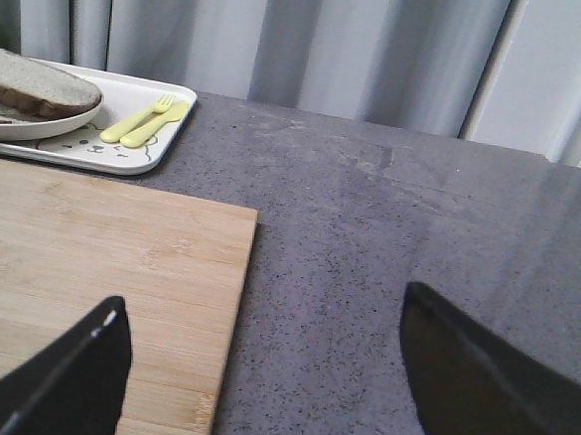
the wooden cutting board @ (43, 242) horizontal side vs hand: left
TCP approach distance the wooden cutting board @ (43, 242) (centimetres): 22.0
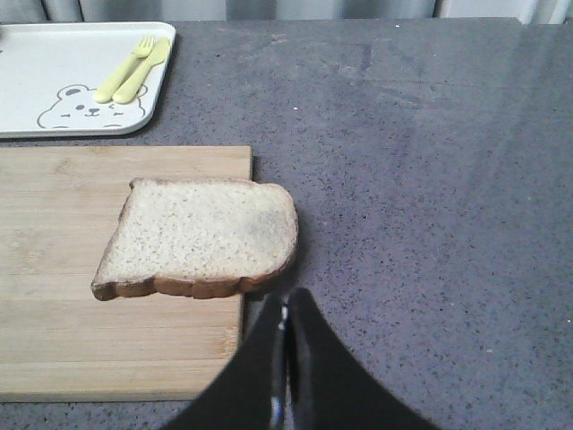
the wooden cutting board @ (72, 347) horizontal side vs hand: left
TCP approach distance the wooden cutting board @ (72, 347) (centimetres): 13.7
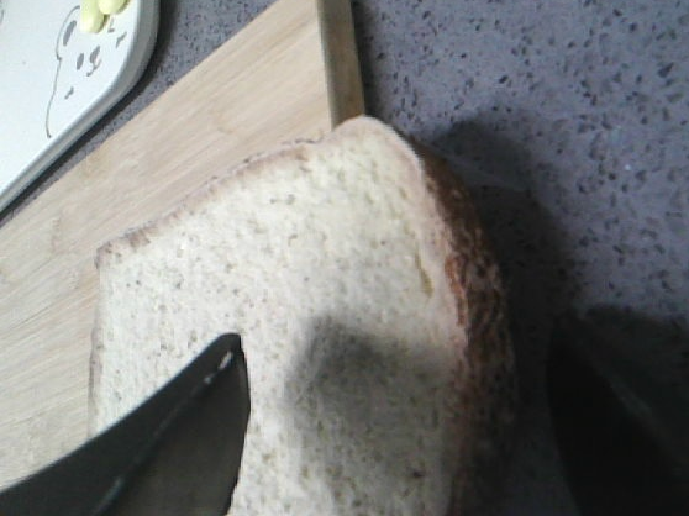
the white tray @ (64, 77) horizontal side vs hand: left
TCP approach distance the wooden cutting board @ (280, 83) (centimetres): 10.2
